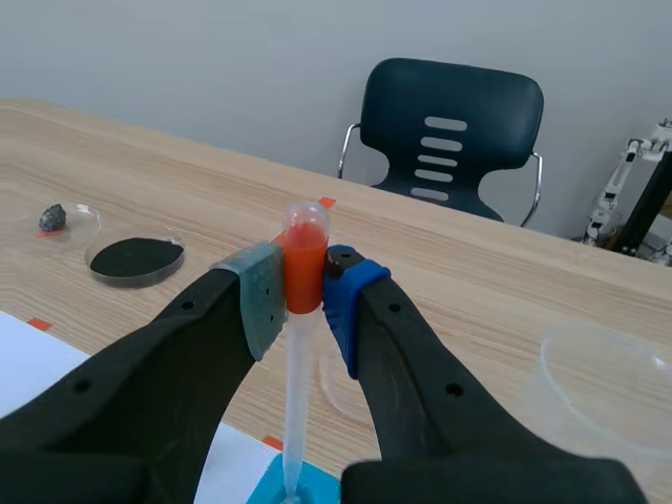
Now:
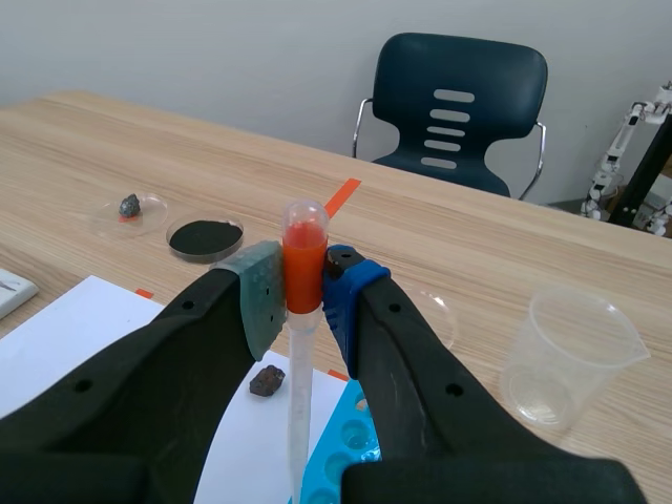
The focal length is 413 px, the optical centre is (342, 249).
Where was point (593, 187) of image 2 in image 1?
[591, 225]
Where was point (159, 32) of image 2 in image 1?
[139, 50]
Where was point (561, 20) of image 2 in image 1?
[555, 54]
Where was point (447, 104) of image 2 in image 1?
[439, 132]
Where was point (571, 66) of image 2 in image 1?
[566, 101]
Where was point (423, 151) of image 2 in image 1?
[413, 181]
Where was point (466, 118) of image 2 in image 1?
[459, 147]
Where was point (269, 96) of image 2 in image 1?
[253, 120]
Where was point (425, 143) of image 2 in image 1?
[416, 172]
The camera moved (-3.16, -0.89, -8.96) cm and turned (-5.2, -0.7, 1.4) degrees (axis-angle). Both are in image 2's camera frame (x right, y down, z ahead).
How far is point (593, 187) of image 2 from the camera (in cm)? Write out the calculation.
Match in image 1: (591, 225)
Lens distortion: small
Corrected for the turn = (591, 225) rotated by (5.2, 0.7, -1.4) degrees = (599, 180)
Disparity in y = 180 - 187 = -7 px, too small to triangulate
Depth ~ 168.3 cm
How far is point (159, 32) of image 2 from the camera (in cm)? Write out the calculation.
Match in image 1: (139, 50)
Lens distortion: small
Corrected for the turn = (139, 50) rotated by (5.2, 0.7, -1.4) degrees = (130, 8)
Disparity in x = 130 - 159 = -29 px
Pixels from centre = 130 - 342 = -212 px
Depth = (focal length * move right - pixels from centre * move ahead) / disparity = (413 * (-3.16) - (-212) * (-8.96)) / (-29) = (-1305.08 - 1899.52) / (-29) = -3204.6 / (-29) = 110.5 cm
